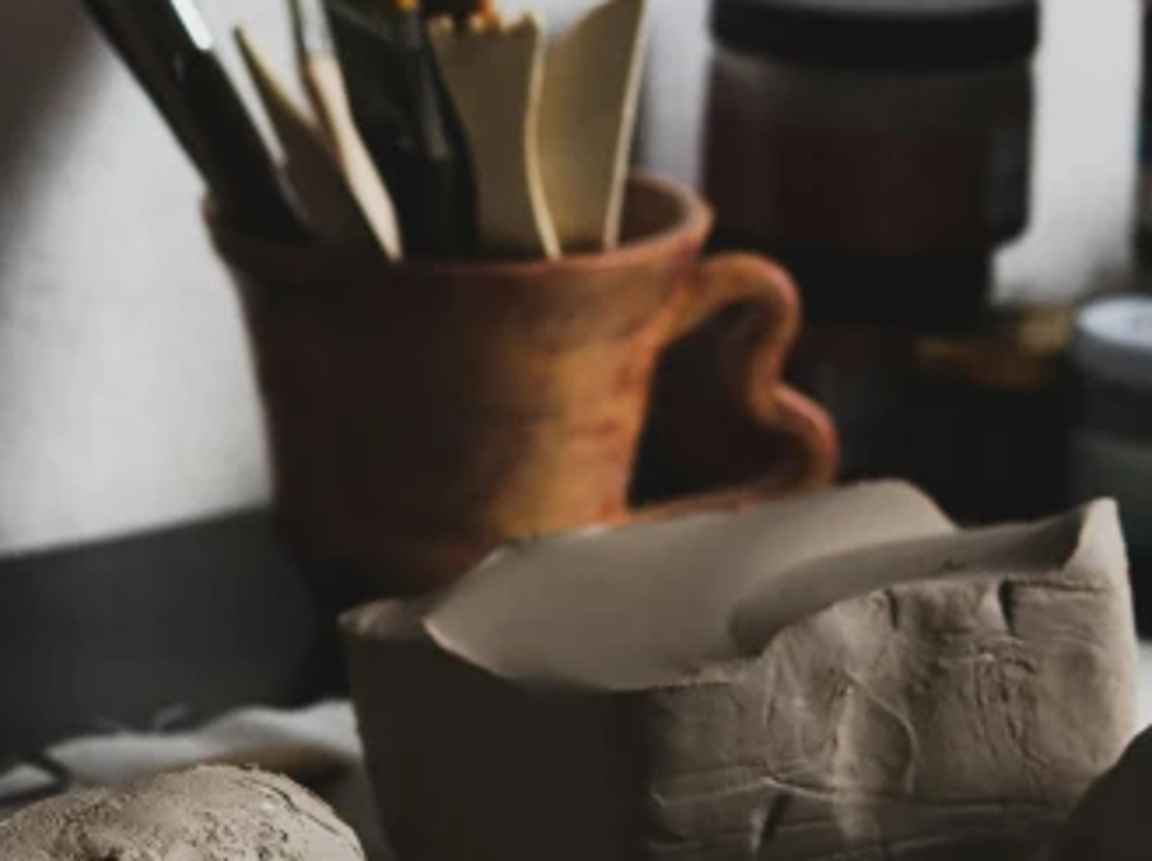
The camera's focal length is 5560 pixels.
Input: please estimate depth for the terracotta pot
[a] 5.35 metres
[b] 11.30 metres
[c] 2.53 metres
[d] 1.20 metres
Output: [d] 1.20 metres
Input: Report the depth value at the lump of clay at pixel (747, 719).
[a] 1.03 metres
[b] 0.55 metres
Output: [a] 1.03 metres
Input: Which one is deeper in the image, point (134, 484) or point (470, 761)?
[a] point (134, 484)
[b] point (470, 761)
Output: [a] point (134, 484)
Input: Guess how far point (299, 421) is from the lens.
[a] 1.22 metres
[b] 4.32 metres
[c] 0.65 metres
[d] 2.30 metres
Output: [a] 1.22 metres
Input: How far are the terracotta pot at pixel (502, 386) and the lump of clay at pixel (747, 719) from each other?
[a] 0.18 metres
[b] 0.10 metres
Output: [a] 0.18 metres
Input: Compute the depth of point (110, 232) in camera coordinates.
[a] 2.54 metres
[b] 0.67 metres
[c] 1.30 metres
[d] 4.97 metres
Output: [c] 1.30 metres
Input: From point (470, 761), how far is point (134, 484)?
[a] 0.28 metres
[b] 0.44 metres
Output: [a] 0.28 metres
